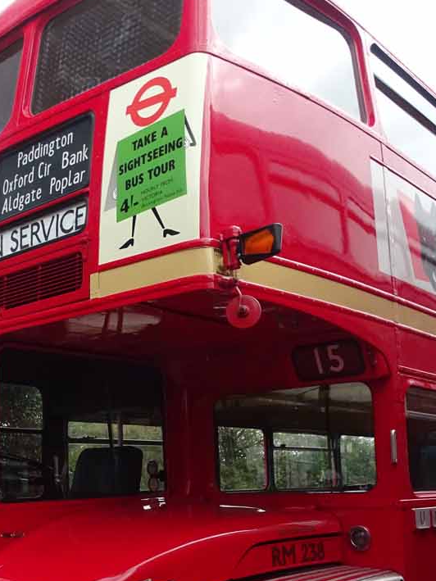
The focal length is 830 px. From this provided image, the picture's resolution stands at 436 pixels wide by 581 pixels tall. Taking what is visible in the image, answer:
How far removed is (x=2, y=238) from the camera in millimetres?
4153

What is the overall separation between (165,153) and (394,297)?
1.49m

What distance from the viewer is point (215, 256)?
3.28 metres

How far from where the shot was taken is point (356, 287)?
4.00m

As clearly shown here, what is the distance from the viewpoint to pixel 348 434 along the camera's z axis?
4.21 m

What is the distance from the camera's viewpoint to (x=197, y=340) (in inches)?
172

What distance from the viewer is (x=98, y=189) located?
3.74 metres

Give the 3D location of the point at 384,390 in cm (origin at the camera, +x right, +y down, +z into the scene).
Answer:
(81, 49, 411)

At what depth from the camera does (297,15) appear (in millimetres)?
4286

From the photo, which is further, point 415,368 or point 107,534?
point 415,368

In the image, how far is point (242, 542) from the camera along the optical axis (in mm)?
3494

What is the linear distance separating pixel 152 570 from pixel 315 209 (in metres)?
1.75

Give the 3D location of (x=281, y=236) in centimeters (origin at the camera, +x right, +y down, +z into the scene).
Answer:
(24, -20, 320)

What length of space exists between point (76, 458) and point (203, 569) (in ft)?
3.85

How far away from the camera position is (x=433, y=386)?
450 centimetres

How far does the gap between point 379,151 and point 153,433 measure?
1.91 m

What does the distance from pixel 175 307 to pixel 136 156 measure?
668mm

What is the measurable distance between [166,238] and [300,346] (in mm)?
1223

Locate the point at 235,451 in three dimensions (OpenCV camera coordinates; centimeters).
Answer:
(10, 91, 464)

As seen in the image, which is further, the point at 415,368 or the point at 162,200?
the point at 415,368

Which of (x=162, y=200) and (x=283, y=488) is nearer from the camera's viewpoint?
(x=162, y=200)
